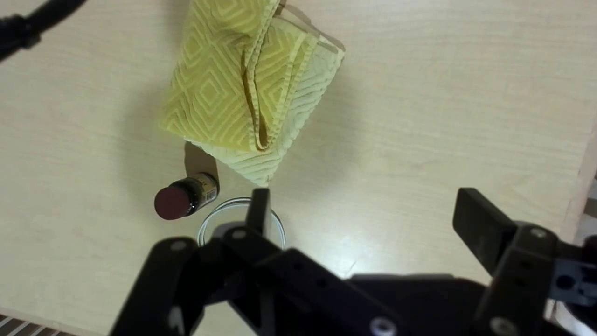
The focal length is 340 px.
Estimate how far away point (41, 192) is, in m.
0.554
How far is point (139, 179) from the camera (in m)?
0.516
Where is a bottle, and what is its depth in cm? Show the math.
Location: (191, 192)
Opposite edges: (178, 180), (194, 212)
Apparent size = sqrt((194 - 178)^2 + (212 - 180)^2) = 36 px
Real size ≈ 4.5 cm
Depth = focal length * real size / apparent size = 340 * 4.5 / 36 = 42.5 cm
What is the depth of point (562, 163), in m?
0.407
